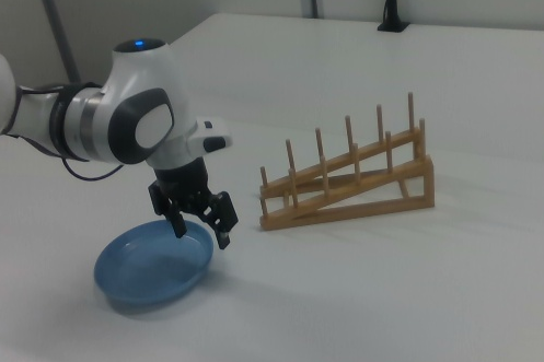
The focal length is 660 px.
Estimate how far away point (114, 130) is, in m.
0.81
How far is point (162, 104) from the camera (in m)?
0.86
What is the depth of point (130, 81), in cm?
84.4
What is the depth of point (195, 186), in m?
0.98
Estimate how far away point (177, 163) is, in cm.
94.3
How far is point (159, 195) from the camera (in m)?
1.05
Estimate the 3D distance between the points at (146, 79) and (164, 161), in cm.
13.3
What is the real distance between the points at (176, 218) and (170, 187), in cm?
11.7
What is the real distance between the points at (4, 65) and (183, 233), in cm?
49.7
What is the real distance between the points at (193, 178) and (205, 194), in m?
0.04
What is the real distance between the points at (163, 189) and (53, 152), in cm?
17.0
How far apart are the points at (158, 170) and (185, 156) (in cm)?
5.7
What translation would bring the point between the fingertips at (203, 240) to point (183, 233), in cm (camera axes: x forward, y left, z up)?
2.1, 3.5, 0.8
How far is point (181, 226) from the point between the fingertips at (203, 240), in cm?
4.5
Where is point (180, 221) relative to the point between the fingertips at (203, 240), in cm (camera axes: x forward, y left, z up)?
0.9, 3.9, 2.9
